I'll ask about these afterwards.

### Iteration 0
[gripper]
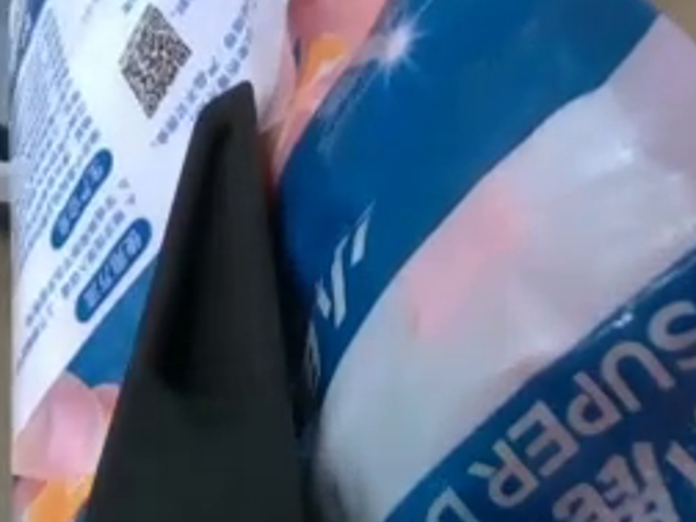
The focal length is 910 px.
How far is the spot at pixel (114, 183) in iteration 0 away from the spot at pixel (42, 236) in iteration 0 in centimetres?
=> 1.9
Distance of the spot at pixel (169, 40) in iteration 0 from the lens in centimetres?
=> 13.1

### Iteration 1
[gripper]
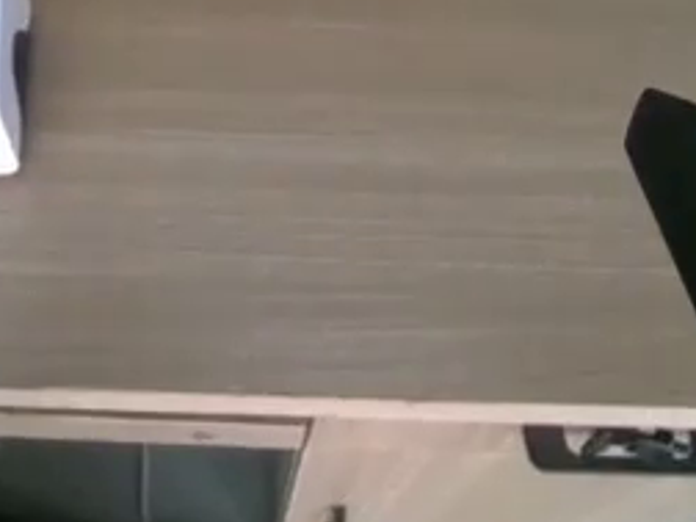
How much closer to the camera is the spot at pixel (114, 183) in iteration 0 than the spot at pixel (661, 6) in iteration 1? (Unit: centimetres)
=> 37.0
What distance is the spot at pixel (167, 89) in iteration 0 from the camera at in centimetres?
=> 13.0
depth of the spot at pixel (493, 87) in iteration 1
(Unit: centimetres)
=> 46.4
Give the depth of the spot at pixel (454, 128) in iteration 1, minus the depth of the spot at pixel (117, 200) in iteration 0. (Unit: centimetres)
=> 31.7
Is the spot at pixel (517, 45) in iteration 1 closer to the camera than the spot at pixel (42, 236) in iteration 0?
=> nope
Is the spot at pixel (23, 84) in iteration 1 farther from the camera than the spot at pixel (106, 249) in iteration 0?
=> yep
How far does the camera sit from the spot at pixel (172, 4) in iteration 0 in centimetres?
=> 13.2
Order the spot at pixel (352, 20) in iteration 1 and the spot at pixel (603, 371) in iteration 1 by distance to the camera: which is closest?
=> spot at pixel (603, 371) in iteration 1
